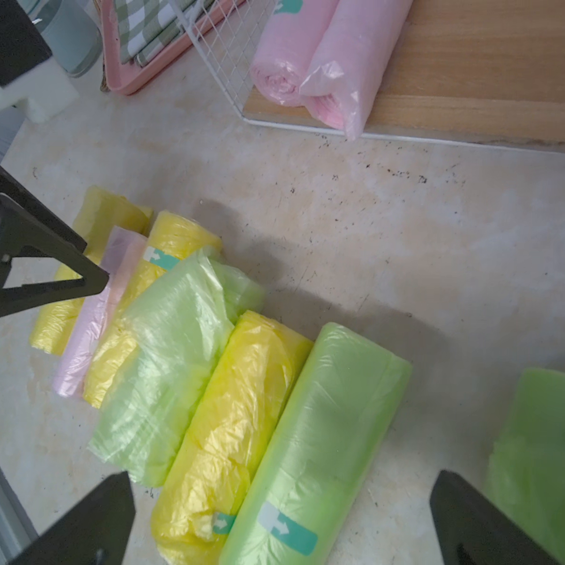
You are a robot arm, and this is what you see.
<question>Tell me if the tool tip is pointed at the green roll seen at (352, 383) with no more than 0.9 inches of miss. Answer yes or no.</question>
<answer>no</answer>
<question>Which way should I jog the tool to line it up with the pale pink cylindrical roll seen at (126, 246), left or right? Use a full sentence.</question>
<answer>Relative to the gripper, the pale pink cylindrical roll seen at (126, 246) is on the left.</answer>
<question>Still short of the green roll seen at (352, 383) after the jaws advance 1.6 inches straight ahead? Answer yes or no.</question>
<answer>yes</answer>
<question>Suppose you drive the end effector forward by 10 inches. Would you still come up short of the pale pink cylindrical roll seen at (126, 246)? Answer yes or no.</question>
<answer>no</answer>
